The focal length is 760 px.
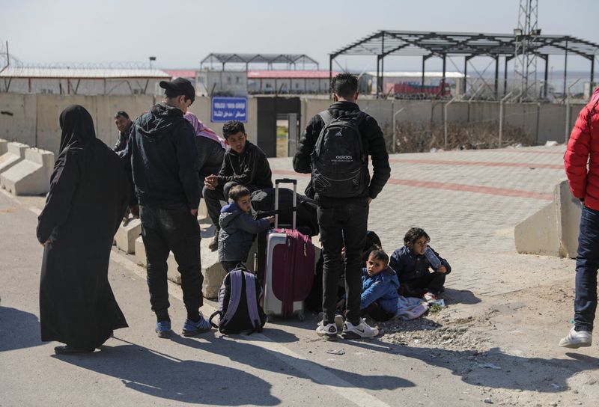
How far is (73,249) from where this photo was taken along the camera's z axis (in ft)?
17.9

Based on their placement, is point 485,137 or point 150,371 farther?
point 485,137

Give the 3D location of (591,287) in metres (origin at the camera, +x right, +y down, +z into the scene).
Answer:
(1.92, 0.55, 5.00)

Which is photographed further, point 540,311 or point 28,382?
point 540,311

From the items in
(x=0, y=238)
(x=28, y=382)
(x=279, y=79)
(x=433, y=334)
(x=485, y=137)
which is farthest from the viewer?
(x=279, y=79)

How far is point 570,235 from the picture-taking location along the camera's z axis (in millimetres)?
7551

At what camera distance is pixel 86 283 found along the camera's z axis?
5.47 meters

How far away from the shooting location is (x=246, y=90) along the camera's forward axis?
38.7 metres

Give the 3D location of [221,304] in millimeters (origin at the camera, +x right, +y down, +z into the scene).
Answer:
(-620, 798, 6020)

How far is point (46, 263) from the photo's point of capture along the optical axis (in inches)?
215

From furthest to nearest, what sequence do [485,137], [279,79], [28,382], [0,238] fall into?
1. [279,79]
2. [485,137]
3. [0,238]
4. [28,382]

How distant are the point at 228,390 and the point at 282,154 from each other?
36.9m

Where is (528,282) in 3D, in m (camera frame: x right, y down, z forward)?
(2.07, 0.72, 6.88)

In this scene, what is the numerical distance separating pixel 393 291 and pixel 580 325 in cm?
168

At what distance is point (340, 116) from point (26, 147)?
1382 centimetres

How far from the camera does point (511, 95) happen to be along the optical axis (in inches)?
1405

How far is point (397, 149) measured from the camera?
31.0 meters

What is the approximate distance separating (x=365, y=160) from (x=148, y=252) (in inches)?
73.2

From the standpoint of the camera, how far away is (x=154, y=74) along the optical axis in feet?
173

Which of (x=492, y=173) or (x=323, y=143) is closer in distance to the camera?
(x=323, y=143)

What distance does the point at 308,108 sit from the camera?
3578 cm

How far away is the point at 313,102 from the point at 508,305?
30.0 metres

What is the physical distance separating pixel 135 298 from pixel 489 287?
332cm
